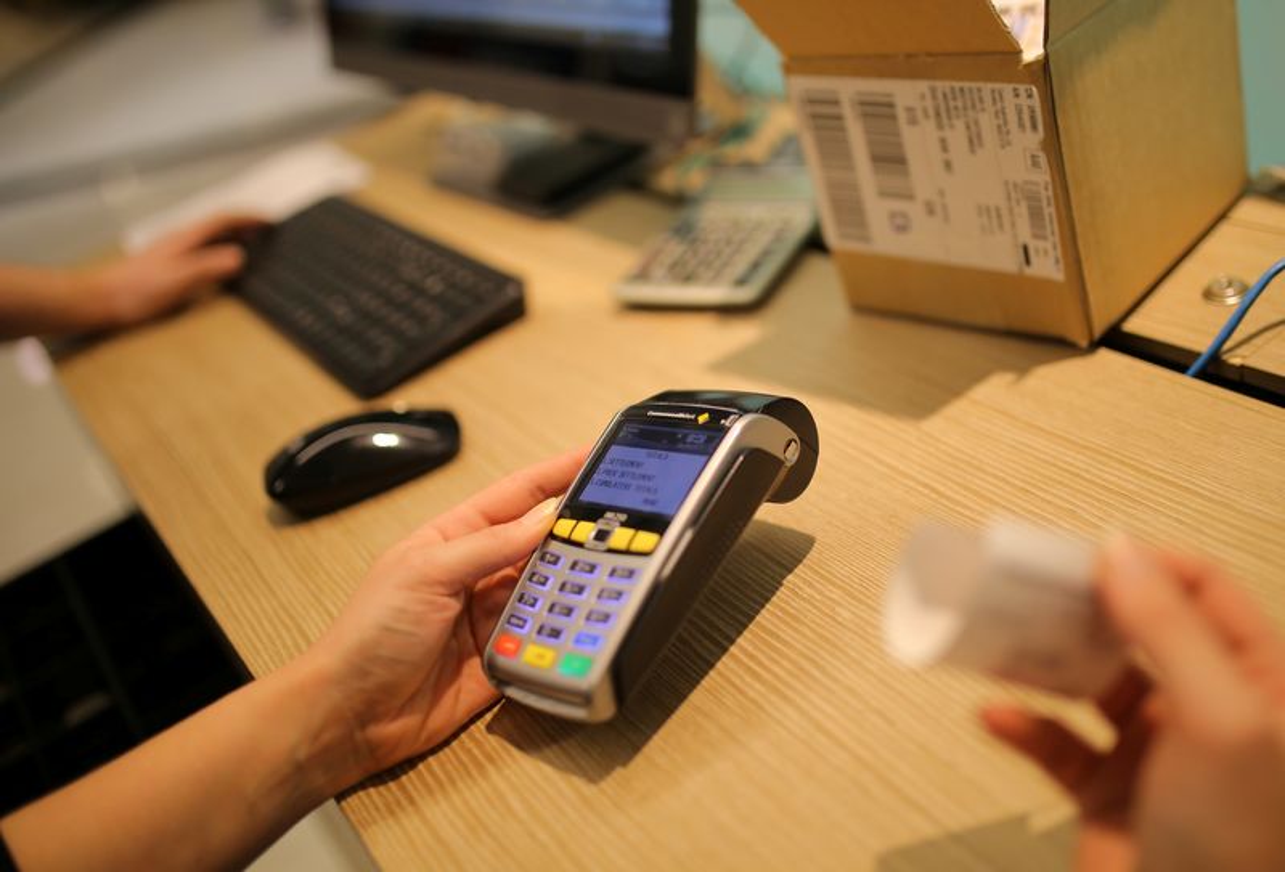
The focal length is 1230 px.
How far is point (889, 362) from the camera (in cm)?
67.0
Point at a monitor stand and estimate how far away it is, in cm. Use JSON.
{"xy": [532, 164], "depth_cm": 100.1}
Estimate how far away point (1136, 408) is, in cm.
59.2
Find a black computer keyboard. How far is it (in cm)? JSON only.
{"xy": [371, 294], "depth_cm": 84.2}
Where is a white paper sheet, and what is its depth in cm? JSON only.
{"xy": [261, 190], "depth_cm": 113.3}
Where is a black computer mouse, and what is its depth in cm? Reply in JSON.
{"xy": [358, 458], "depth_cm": 66.1}
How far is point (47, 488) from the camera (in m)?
1.117
